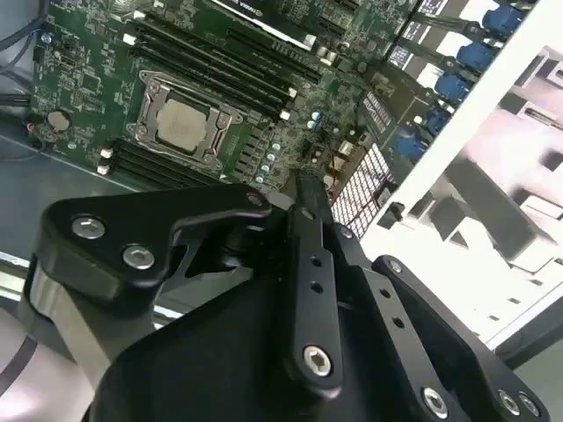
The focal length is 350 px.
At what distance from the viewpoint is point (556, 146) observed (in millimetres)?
352

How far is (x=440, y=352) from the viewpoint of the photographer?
98mm

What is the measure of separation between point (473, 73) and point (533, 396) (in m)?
0.165

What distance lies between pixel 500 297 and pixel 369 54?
38.6cm

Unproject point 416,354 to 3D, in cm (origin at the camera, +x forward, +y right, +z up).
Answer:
(7.6, 3.0, -3.2)

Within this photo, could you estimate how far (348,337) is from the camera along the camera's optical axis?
85 millimetres

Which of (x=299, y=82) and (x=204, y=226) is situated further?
(x=299, y=82)

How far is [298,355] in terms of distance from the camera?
0.064 meters

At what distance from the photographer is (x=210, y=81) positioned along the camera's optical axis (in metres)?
0.319

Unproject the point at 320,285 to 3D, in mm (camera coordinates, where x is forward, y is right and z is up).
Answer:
(87, 10, -19)

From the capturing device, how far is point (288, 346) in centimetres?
6.5

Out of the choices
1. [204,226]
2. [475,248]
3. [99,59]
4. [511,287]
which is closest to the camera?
[204,226]

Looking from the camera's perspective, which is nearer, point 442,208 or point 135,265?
point 135,265

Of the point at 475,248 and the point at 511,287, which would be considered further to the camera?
the point at 511,287

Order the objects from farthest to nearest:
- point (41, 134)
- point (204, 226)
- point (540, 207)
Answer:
1. point (540, 207)
2. point (41, 134)
3. point (204, 226)

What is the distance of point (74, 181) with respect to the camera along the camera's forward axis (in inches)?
13.78

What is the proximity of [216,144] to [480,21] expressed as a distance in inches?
9.43

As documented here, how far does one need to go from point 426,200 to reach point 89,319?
34.4 cm

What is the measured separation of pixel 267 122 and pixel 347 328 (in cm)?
27.8

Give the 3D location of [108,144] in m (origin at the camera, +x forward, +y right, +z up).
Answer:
(0.346, -0.171, 0.064)

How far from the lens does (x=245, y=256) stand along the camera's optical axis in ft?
0.378

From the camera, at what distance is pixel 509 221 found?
0.279 m

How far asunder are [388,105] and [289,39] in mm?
84
